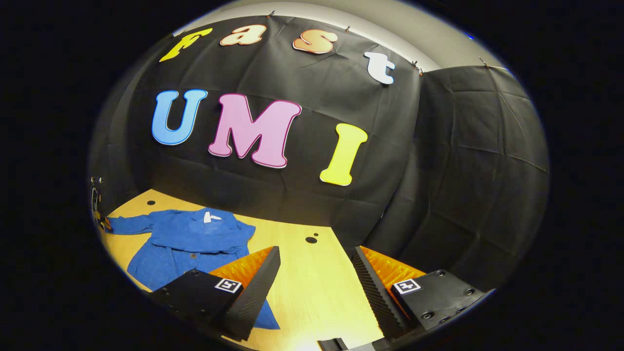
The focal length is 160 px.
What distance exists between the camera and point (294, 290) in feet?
1.115

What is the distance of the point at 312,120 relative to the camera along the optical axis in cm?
60.9

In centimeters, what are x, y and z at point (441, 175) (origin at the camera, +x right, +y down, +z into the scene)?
(61.0, -1.9, 55.3)

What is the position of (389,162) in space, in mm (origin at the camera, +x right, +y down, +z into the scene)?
(408, -104, 758)

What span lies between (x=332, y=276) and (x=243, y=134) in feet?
2.270

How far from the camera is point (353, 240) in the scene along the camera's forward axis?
0.901 metres

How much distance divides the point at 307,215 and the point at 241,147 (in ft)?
1.582

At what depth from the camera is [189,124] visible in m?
0.484

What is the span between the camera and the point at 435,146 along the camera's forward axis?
0.602 meters

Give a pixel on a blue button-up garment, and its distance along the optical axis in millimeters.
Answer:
(187,239), 385 millimeters

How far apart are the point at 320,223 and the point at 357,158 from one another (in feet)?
1.397

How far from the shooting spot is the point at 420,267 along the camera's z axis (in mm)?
486

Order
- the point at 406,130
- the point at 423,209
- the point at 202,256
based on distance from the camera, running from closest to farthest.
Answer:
the point at 202,256 → the point at 423,209 → the point at 406,130

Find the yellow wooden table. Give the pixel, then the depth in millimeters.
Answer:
(317, 287), 367 millimeters

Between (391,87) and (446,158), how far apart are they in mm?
517

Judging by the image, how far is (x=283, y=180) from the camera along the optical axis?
67.8cm

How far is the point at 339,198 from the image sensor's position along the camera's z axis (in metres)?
0.766

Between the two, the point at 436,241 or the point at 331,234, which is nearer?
the point at 436,241

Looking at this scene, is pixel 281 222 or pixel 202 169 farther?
pixel 281 222
